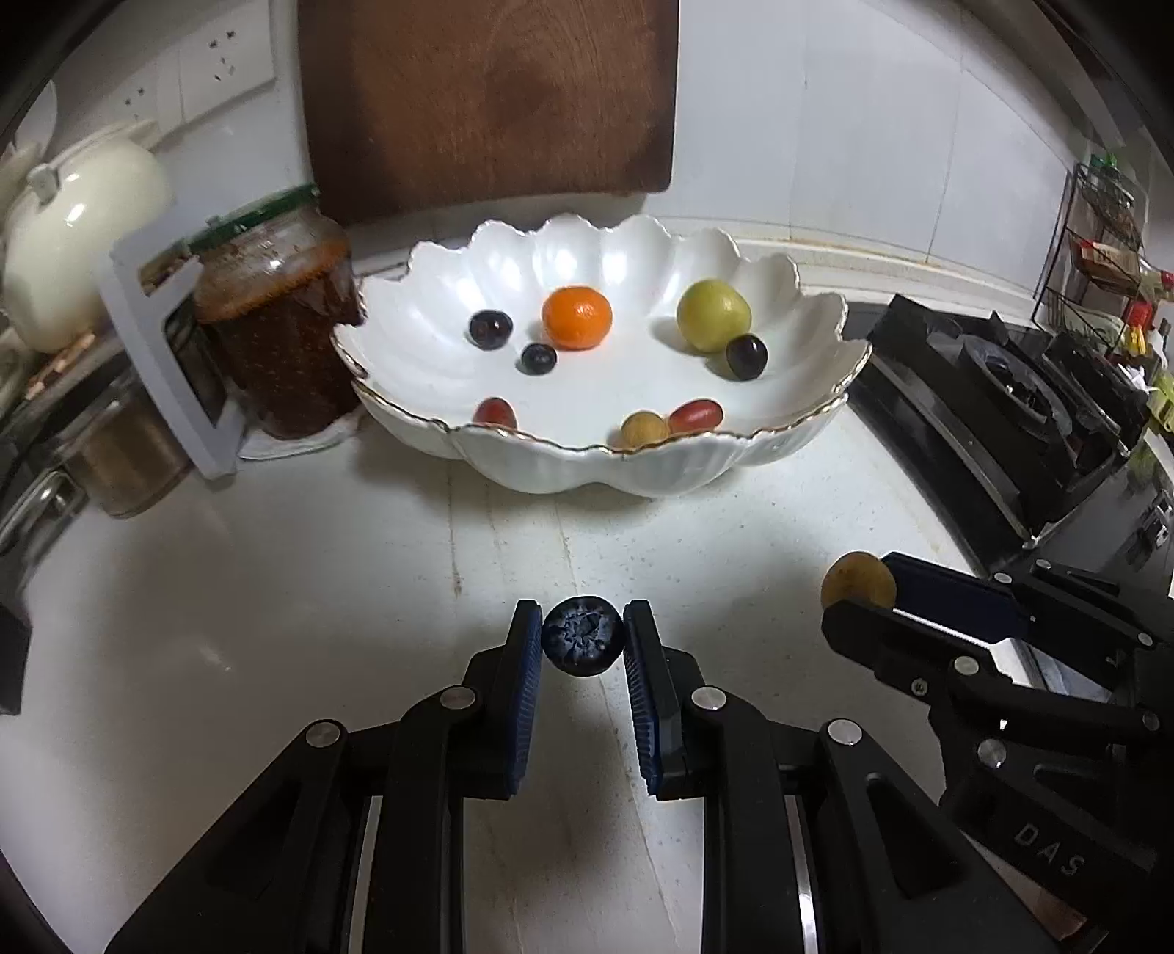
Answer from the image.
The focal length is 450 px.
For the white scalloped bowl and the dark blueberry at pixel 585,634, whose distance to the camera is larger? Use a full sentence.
Of the white scalloped bowl and the dark blueberry at pixel 585,634, the one sitting further away is the white scalloped bowl.
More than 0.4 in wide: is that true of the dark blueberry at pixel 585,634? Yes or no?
yes
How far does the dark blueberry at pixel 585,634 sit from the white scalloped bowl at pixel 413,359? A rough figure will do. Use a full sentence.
The white scalloped bowl at pixel 413,359 and the dark blueberry at pixel 585,634 are 8 in apart.
